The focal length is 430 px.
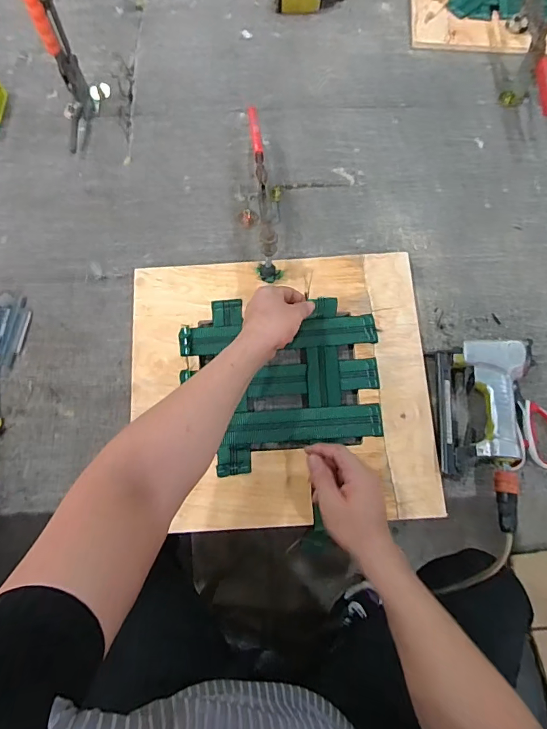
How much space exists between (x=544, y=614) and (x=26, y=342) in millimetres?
1185

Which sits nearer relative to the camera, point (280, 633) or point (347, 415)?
point (347, 415)

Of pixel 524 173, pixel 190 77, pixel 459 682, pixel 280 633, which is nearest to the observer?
pixel 459 682

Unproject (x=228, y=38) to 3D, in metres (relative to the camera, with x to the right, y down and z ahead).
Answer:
(-0.092, -0.677, 0.882)

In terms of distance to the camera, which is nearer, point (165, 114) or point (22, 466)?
point (22, 466)

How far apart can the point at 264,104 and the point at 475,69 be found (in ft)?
1.390

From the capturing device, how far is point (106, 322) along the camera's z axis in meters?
0.674

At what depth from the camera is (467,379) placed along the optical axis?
0.609m

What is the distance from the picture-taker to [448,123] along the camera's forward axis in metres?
0.793

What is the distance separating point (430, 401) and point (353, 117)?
0.563 m

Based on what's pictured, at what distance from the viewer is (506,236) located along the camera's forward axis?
0.700 metres

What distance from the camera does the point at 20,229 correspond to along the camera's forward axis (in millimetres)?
742

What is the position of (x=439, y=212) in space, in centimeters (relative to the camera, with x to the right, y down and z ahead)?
(28.4, -26.1, 72.8)

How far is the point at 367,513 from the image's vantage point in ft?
1.583

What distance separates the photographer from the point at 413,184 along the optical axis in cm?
75.2

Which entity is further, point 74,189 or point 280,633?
point 280,633

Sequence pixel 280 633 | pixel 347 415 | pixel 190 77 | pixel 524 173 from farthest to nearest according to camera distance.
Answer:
pixel 280 633, pixel 190 77, pixel 524 173, pixel 347 415

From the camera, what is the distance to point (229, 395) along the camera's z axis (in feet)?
1.586

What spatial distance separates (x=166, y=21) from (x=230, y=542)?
117.9cm

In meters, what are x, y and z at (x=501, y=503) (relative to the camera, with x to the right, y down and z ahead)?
(0.293, 0.179, 0.546)

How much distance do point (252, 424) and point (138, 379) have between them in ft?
0.605

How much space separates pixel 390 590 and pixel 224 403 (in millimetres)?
270

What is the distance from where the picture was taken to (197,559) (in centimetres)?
101.5
